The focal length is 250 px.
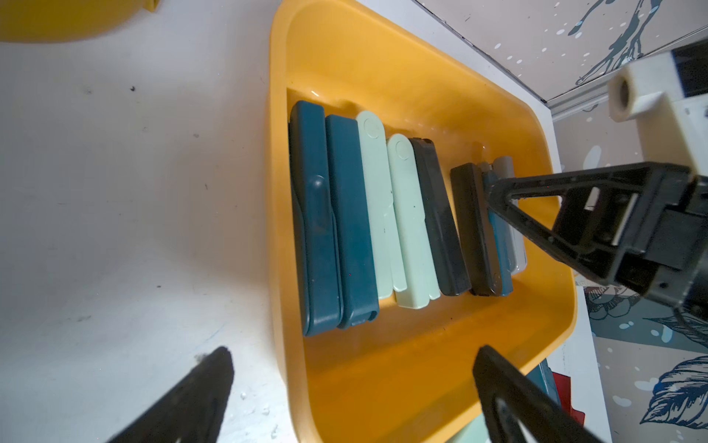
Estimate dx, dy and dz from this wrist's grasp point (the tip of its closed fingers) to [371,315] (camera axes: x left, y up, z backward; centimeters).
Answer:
(-1.4, -1.5, -8.1)

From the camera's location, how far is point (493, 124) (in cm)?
31.1

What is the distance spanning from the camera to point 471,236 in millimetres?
280

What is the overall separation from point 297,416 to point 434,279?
0.154 meters

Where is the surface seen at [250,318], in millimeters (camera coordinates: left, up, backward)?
(65, -61, -159)

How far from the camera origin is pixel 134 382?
0.409ft

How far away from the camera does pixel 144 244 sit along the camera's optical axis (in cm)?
13.6

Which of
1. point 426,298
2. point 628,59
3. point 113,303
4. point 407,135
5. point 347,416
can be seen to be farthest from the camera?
point 628,59

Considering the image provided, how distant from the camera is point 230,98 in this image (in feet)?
0.571

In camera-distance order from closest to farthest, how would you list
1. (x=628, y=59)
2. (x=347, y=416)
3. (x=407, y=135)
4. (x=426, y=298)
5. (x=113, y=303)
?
(x=113, y=303), (x=347, y=416), (x=426, y=298), (x=407, y=135), (x=628, y=59)

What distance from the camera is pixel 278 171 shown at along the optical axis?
0.358 ft

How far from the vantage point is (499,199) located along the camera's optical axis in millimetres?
177

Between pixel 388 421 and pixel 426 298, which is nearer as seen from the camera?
pixel 388 421

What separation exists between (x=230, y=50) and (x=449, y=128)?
0.238m

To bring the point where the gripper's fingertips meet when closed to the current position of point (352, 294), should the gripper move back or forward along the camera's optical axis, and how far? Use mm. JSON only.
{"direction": "forward", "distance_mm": 68}

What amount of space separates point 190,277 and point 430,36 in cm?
38.1

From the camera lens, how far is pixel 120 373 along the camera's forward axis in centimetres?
12.3

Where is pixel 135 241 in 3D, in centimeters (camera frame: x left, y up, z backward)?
(11.7, -1.3, -13.4)

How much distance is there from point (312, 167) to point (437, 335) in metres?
0.193

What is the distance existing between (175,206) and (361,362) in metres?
0.163

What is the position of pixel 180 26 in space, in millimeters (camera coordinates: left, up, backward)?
(113, 117, -163)

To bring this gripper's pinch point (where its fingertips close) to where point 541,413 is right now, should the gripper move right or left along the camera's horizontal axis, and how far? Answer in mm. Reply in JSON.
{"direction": "right", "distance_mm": 48}

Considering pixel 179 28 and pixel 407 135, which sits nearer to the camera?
pixel 179 28

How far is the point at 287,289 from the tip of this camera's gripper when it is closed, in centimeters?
3.6

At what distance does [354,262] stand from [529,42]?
55.2 cm

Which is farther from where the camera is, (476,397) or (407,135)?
(407,135)

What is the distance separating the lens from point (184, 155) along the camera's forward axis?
153 mm
